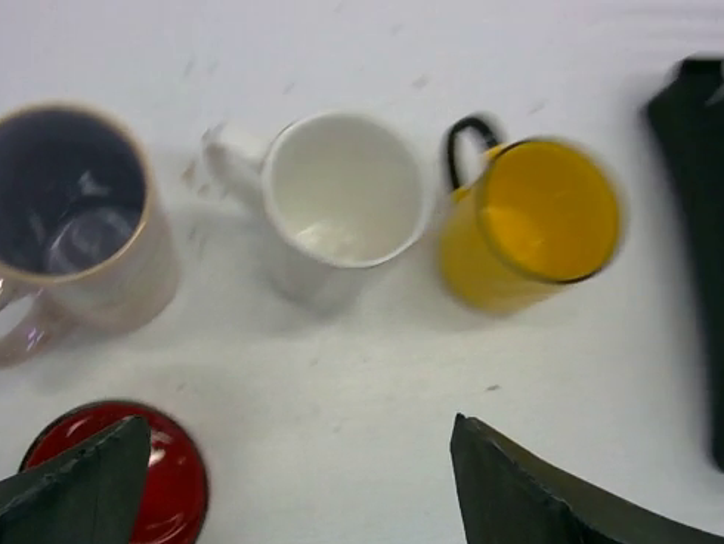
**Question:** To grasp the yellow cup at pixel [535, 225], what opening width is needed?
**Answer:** 9.7 cm

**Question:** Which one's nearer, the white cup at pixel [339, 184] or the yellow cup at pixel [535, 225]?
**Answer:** The white cup

